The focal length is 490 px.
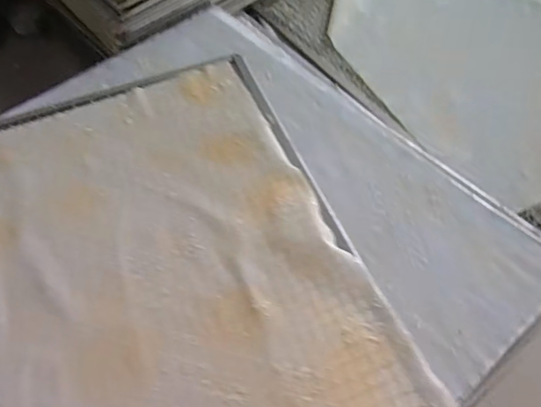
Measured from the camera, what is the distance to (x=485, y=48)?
0.783 metres

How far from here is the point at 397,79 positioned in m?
0.756

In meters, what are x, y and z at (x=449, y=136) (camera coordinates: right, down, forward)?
(0.243, -0.094, 0.693)

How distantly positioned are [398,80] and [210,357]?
1.690ft

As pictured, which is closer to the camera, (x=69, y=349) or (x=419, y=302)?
(x=69, y=349)

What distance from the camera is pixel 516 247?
0.523 m

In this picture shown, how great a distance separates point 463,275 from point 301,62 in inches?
14.17

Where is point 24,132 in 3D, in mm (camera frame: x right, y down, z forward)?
(-322, -93, 618)

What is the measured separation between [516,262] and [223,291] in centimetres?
28.8

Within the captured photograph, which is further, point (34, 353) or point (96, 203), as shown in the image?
point (96, 203)

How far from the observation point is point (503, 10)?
0.822 meters

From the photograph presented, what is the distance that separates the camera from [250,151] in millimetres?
575

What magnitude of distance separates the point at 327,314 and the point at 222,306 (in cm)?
9.6

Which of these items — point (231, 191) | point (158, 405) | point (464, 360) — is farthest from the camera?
point (231, 191)

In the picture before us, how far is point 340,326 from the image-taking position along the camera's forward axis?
443 mm

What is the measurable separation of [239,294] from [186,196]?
137mm

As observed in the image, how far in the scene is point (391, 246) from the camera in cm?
53.4

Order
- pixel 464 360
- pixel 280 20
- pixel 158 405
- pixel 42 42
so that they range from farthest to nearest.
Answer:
pixel 42 42, pixel 280 20, pixel 464 360, pixel 158 405

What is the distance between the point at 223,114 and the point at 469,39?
1.437 ft

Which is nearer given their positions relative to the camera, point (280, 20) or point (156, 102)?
point (156, 102)

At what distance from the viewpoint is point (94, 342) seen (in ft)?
1.473

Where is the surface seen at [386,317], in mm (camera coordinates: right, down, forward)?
(97, 95, 441)

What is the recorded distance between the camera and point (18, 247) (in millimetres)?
511
